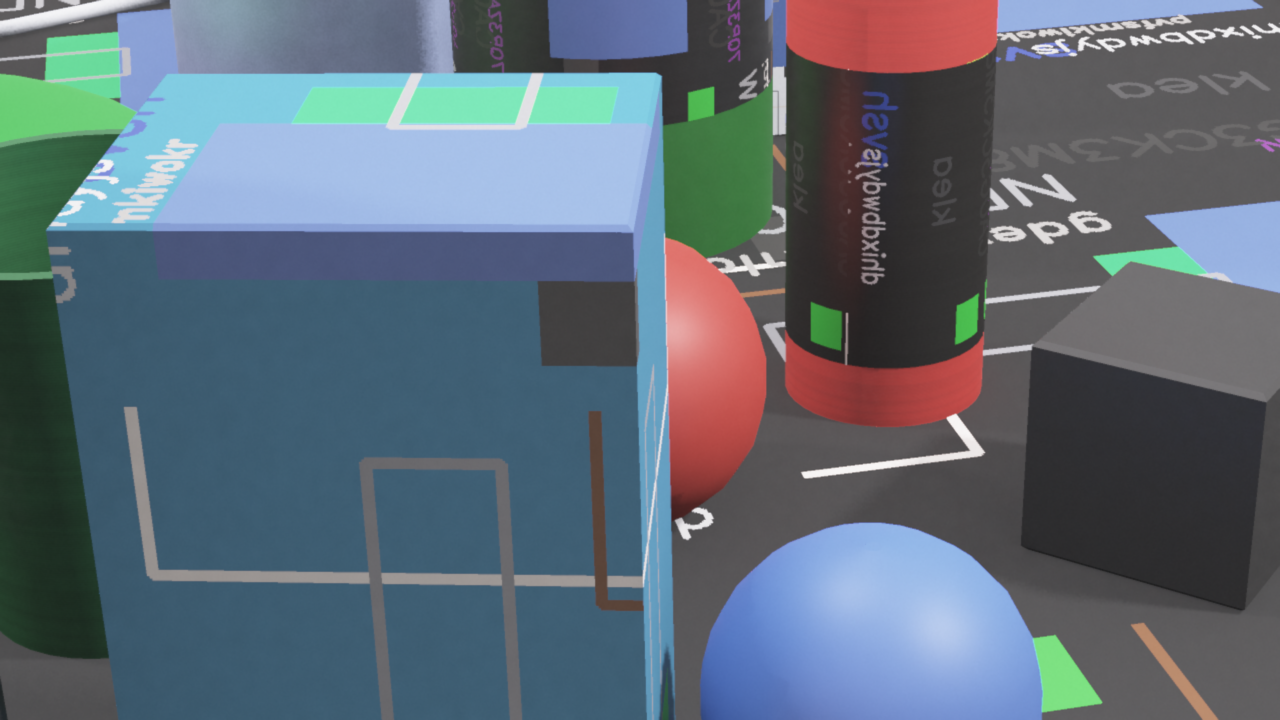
Compute the depth of the cube near (1160, 435) in camera coordinates. Roughly is fine. Say it as you would aloud. -> Eighteen inches
Please report the distance between the lens and the spot at (951, 81). Roughly is fine. Say it as you would aloud. -> Twenty inches
Please determine how far apart the spot at (220, 401) and the cube near (1160, 435) are. Roughly is fine. Say it as you would aloud. -> Eight inches
Estimate depth: the spot at (144, 646). Roughly is fine. Say it as you would aloud. -> Fourteen inches
Let me know the depth of the spot at (443, 411). Roughly is fine. Say it as you would aloud. -> Thirteen inches
